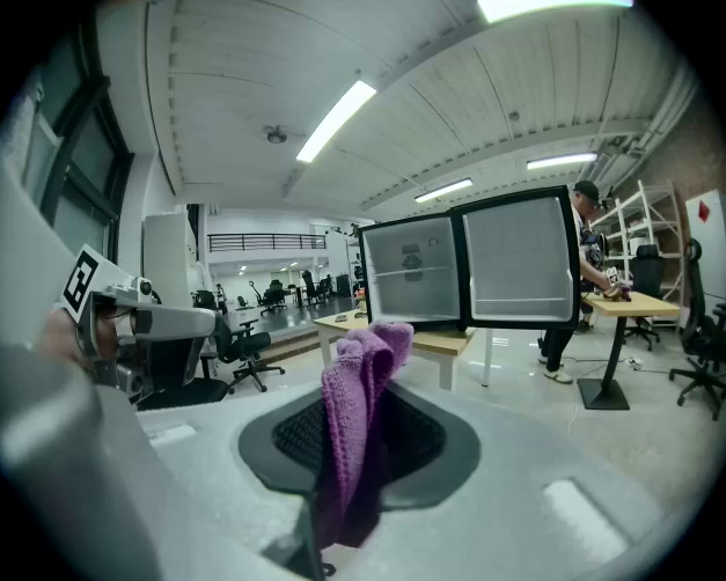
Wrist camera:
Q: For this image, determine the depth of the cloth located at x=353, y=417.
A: 7.2 cm.
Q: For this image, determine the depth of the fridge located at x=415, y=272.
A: 89.0 cm.
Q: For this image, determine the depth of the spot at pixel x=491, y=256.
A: 50.8 cm.
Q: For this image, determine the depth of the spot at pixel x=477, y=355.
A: 170.5 cm.
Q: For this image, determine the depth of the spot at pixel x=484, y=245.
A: 52.0 cm.
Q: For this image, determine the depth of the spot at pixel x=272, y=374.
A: 186.0 cm.
